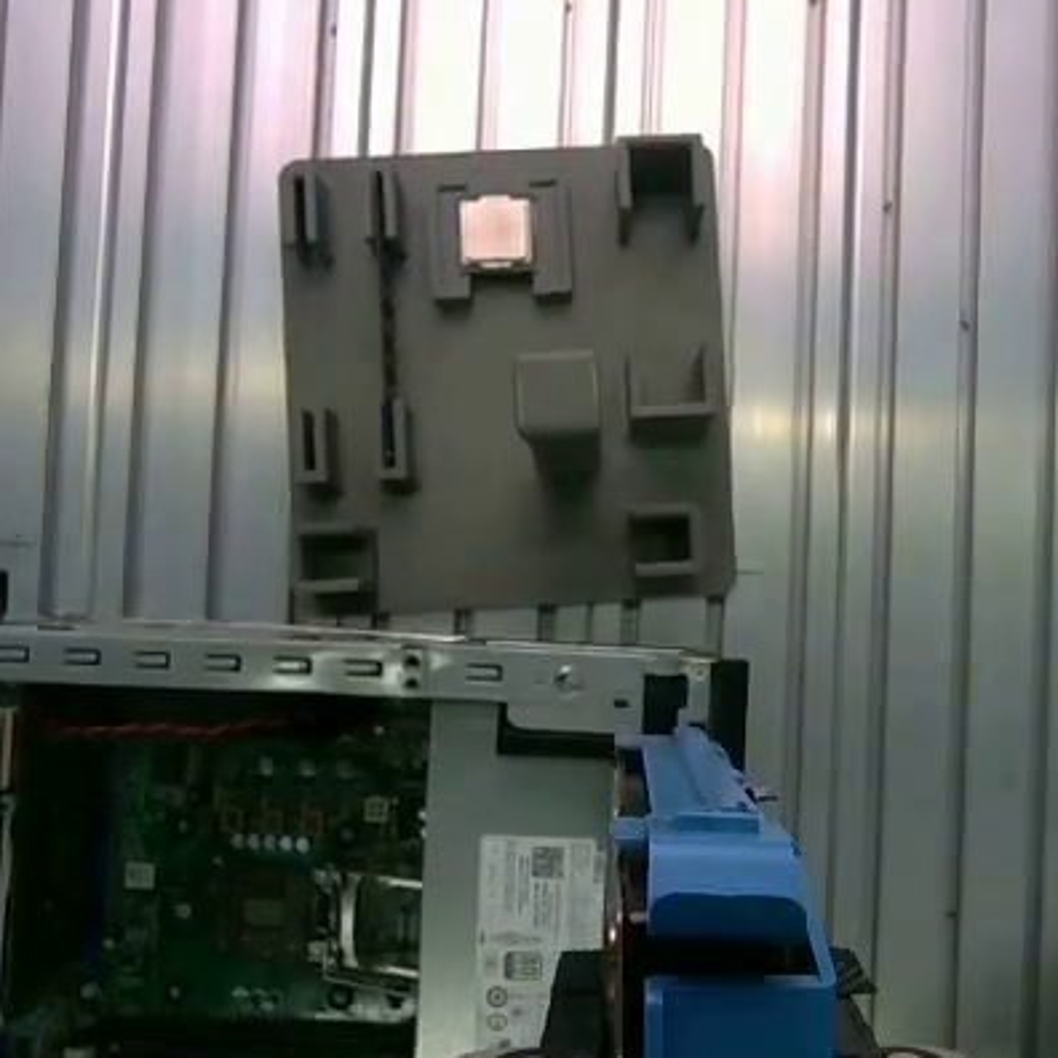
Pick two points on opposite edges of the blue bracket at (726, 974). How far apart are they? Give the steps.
Actual size ≈ 2.2 cm
Opposite edges: (645, 981), (831, 966)
Size in the image = sqrt((831 - 645)^2 + (981 - 966)^2) = 187 px
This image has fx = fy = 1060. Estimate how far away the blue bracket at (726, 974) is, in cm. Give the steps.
Depth = focal length * actual size / size in the image = 1060 * 2.2 / 187 = 12.5 cm
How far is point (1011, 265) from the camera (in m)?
0.518
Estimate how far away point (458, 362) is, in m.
0.502
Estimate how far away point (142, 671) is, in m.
0.330
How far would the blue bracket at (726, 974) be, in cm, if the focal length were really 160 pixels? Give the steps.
Depth = focal length * actual size / size in the image = 160 * 2.2 / 187 = 1.9 cm
